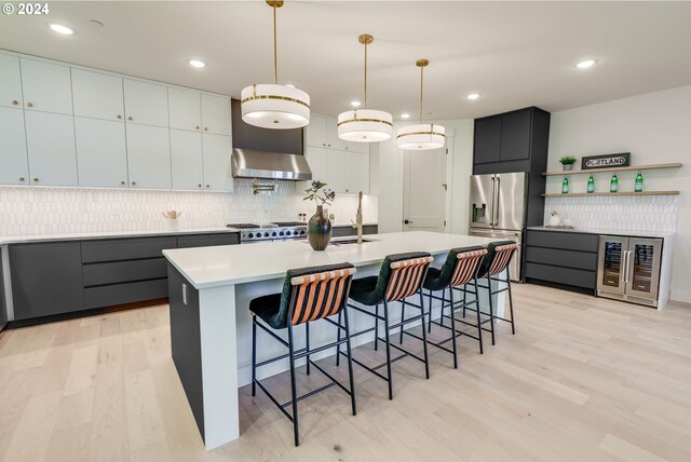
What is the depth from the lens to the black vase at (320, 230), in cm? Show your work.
Opposite edges: (319, 204), (319, 250)
Real span across the line of sight ≈ 35.4 cm
Apparent span = 250 − 204 = 46 px
Focal length ≈ 330 px
Depth = focal length × real span / apparent span = 330 × 35.4 / 46 = 254.0 cm
